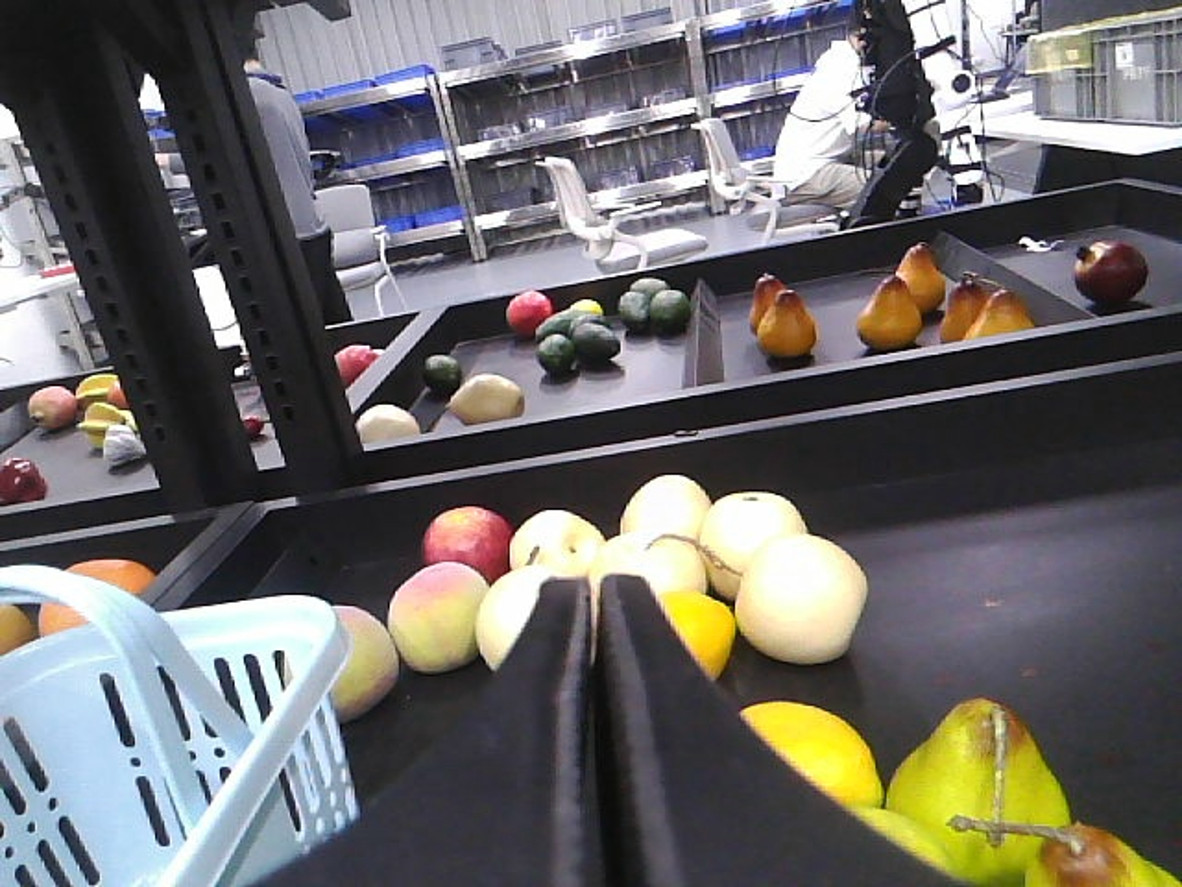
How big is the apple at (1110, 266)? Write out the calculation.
Actual size ≈ 7.4 cm
Endpoints: (1110, 241), (1110, 303)
Apparent size = 303 - 241 = 62 px
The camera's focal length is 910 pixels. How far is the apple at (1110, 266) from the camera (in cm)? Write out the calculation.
Depth = focal length × actual size / apparent size = 910 × 7.4 / 62 = 108.6 cm
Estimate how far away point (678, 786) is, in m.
0.07
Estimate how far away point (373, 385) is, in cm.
121.1
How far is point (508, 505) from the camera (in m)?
0.84
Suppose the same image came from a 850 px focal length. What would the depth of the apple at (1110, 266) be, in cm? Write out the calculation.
Depth = focal length × actual size / apparent size = 850 × 7.4 / 62 = 101.5 cm
